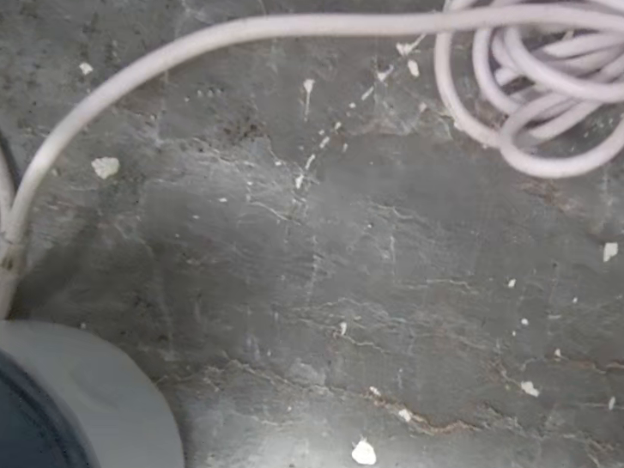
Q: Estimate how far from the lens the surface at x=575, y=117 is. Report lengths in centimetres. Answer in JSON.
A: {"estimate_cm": 15.1}
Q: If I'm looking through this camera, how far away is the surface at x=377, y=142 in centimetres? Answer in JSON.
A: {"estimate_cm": 18.3}
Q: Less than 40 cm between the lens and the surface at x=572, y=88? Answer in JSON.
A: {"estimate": true}
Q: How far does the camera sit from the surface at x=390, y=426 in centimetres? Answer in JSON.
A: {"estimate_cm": 17.5}
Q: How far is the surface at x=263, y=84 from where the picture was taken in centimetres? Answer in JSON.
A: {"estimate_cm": 19.0}
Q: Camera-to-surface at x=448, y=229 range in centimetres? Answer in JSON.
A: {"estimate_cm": 17.7}
